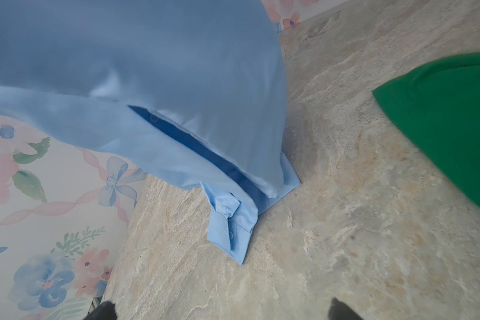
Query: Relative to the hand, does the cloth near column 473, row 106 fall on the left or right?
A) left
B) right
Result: B) right
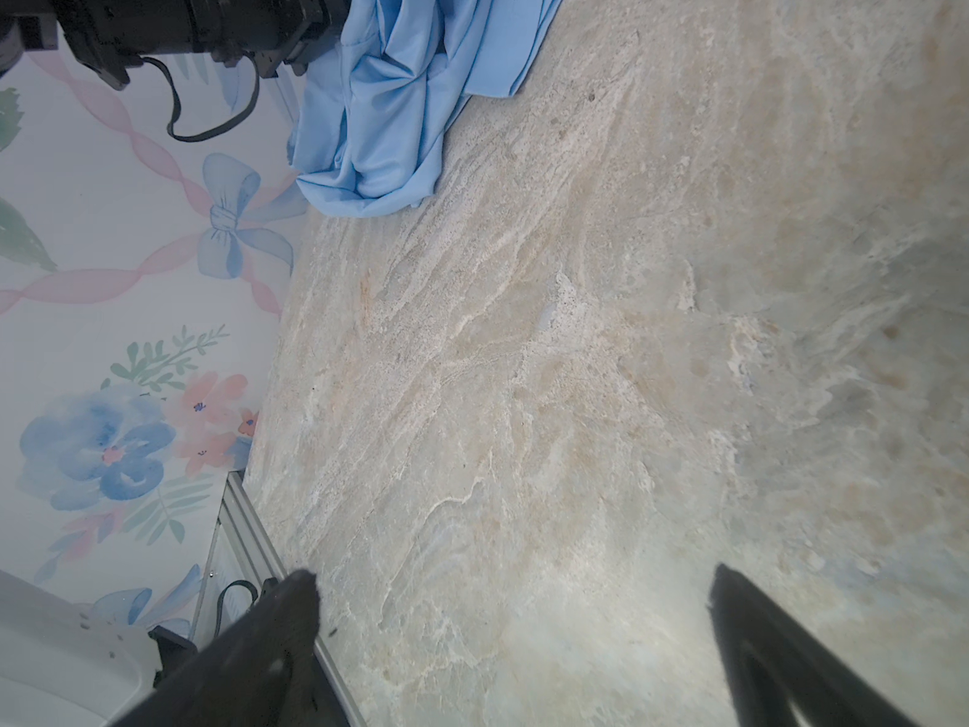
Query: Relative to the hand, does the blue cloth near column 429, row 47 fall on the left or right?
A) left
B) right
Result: A) left
